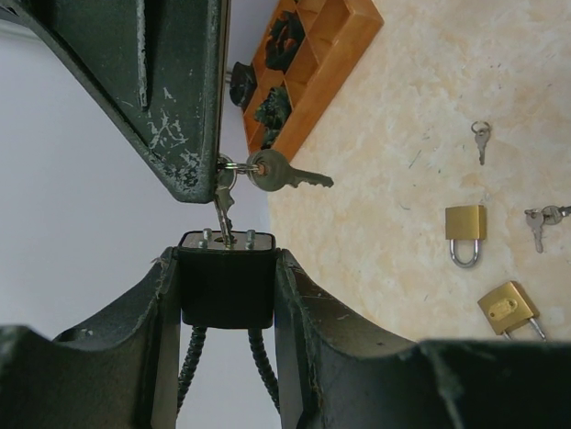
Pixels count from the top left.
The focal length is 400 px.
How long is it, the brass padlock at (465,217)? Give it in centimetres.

5.8 centimetres

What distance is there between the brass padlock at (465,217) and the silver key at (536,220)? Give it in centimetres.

5.6 centimetres

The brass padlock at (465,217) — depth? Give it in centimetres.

36.3 centimetres

